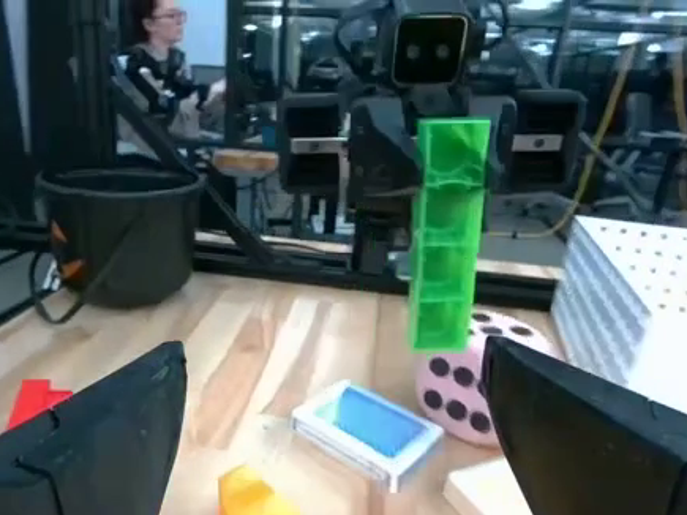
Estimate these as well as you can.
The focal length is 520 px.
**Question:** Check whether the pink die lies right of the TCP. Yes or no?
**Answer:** Yes.

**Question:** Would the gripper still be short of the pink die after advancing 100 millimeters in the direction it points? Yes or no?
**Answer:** Yes.

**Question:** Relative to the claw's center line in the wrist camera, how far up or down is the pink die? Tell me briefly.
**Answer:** Target offset 163 millimeters down.

